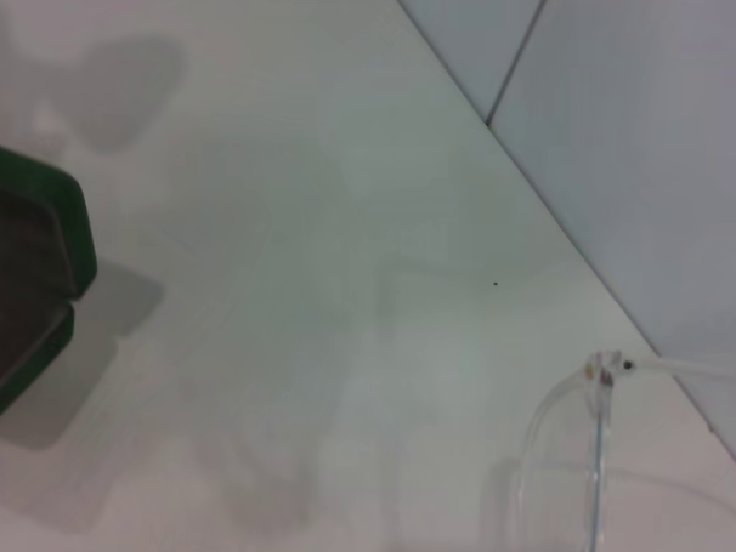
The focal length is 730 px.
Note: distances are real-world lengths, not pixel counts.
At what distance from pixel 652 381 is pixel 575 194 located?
0.124m

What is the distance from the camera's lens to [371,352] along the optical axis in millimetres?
392

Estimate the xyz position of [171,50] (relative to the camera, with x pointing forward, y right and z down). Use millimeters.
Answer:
(503, -132, -152)

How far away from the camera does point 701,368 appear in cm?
40.9

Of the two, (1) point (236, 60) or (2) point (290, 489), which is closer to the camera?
(2) point (290, 489)

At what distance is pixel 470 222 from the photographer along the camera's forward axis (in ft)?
1.552

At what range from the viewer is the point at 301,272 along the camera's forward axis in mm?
414

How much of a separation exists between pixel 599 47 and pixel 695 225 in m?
0.112

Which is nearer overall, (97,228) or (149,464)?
(149,464)

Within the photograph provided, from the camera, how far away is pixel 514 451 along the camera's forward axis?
0.376m

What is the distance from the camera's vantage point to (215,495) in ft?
1.066

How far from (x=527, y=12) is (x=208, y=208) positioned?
22.7 cm

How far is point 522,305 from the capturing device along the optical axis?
0.440 metres

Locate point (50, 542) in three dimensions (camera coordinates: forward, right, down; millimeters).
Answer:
(297, -127, 107)

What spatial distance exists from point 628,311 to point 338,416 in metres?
0.201

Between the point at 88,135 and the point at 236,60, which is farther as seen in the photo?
the point at 236,60

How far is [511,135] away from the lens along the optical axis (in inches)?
20.09

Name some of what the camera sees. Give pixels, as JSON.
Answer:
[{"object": "glasses", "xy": [594, 457]}, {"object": "case", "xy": [37, 283]}]
